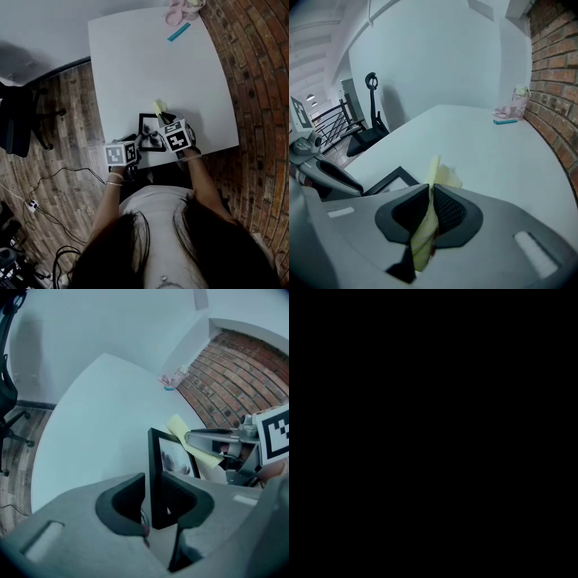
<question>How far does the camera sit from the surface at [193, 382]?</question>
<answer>51.5 centimetres</answer>
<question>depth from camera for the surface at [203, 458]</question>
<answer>13.6 centimetres</answer>
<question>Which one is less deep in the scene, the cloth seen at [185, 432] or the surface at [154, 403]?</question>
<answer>The cloth seen at [185, 432]</answer>
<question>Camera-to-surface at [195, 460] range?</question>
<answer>17.8 centimetres</answer>
